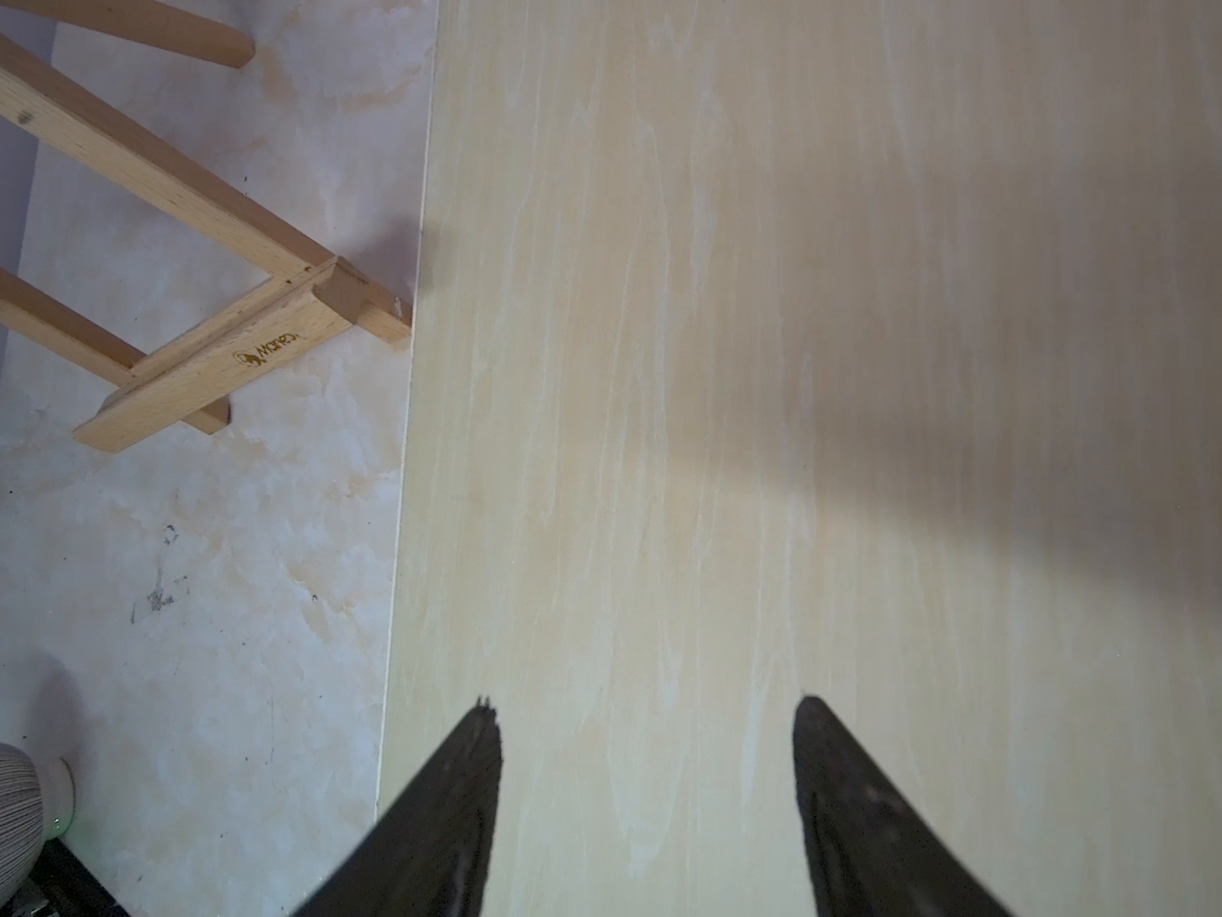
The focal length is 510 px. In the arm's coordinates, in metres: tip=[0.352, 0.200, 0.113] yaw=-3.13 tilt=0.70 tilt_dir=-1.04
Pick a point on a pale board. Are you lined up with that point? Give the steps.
Pale board: at (825, 396)
Where the gripper would land if lowered straight down: (754, 627)
Error right in the image ≈ 0.027 m
Error up in the image ≈ 0.076 m
Image right, in the arm's axes = (cos(yaw), sin(yaw)) = (cos(-3.13), sin(-3.13)) = (-1.000, -0.012)
Image up, in the arm's axes = (-sin(yaw), cos(yaw)) = (0.012, -1.000)
Move = error right × image right + error up × image up = 0.027 × (-1.000, -0.012) + 0.076 × (0.012, -1.000) = (-0.026, -0.076) m
Target = tip + move = (0.352, 0.200) + (-0.026, -0.076) = (0.326, 0.124) m
Distance to move = √((-0.026)² + (-0.076)²) = 0.080 m
Lined up (within 0.02 m)? 0.080 ≥ 0.02, so no
